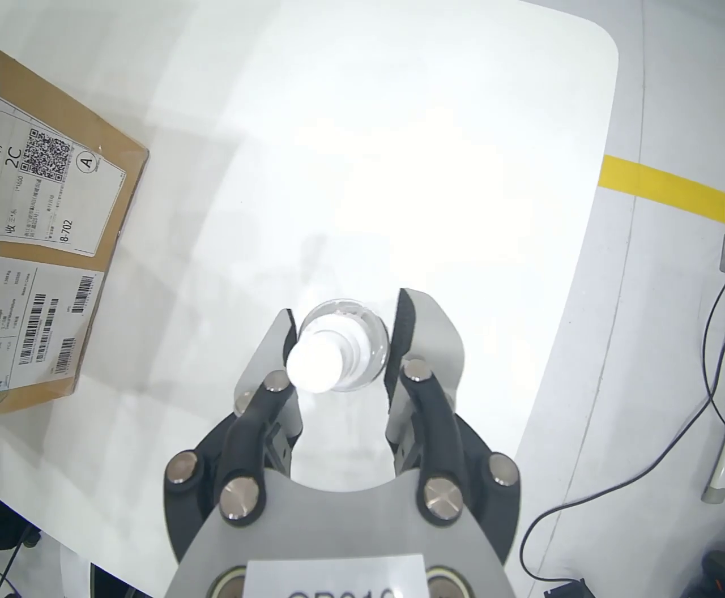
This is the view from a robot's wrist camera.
[request] Which is more close to camera, pixel <153, 125> or pixel <512, 351>?
[reply] Pixel <512, 351>.
[request] In this picture, how far from the camera is pixel <569, 258>? (in cm)
[reply] 18.5 cm.
[request] how far away is pixel <584, 370> from the camera in this shot
(in cm)
[reply] 71.0 cm.
[request] Measure how far pixel <569, 258> and pixel <555, 547> are from each other. (in cm)
[reply] 97.5 cm.
[request] Checking: how far is pixel <255, 227> from my camera right now? (in cm)
[reply] 21.2 cm.
